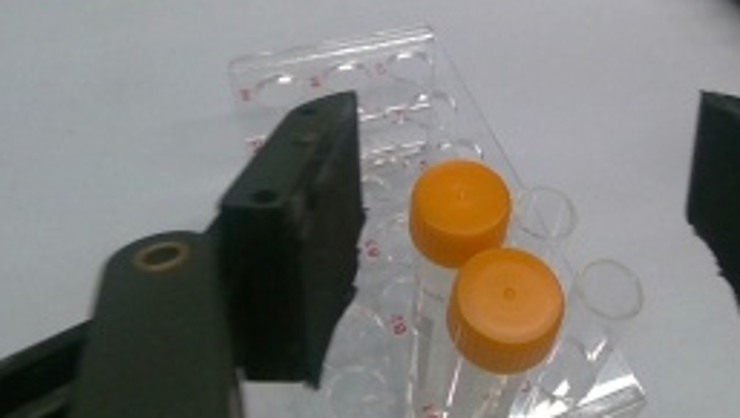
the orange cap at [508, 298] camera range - 11.3 cm
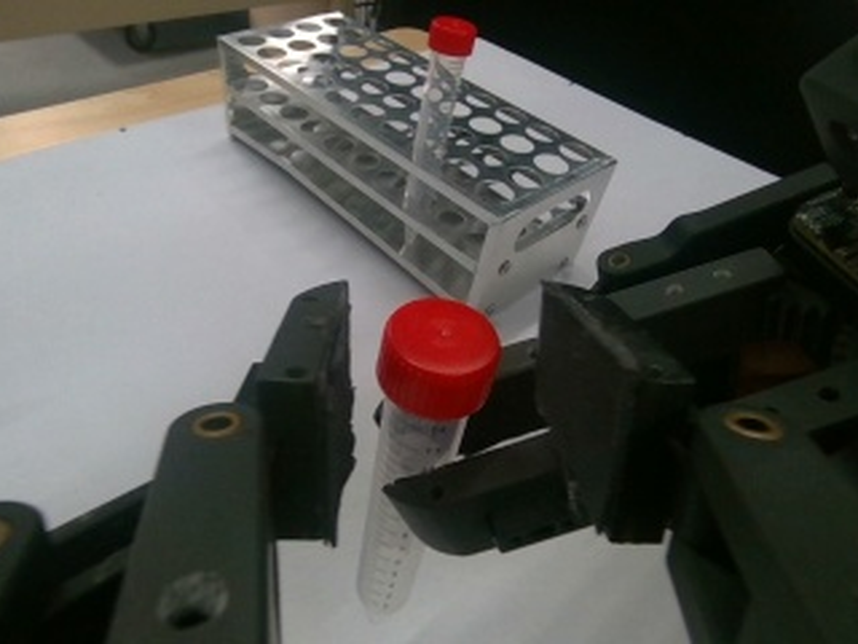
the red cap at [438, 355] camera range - 9.8 cm
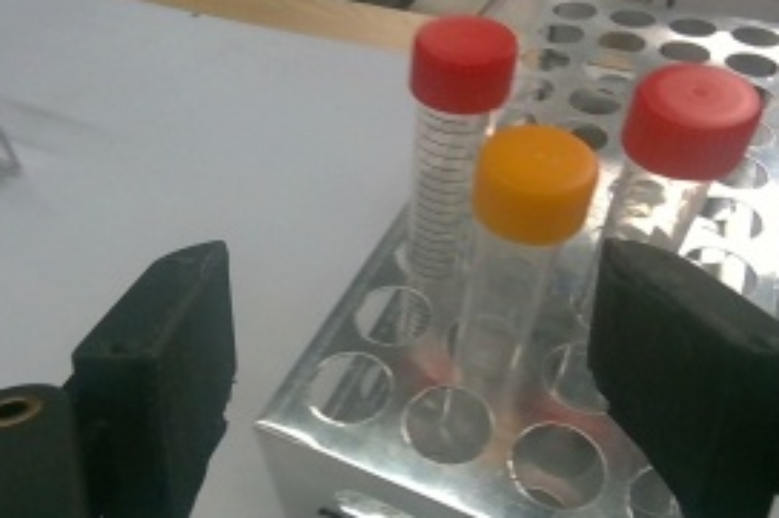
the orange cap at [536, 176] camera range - 10.1 cm
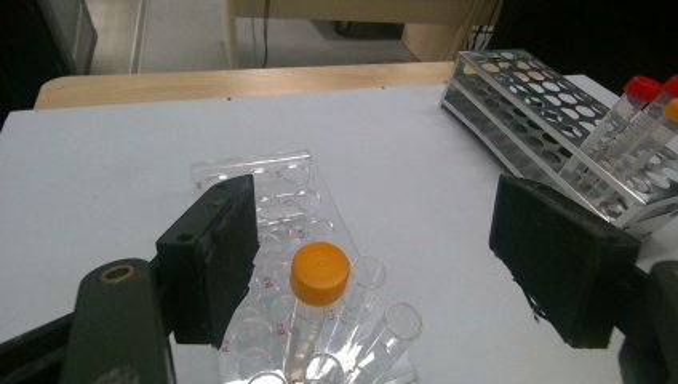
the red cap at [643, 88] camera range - 25.2 cm
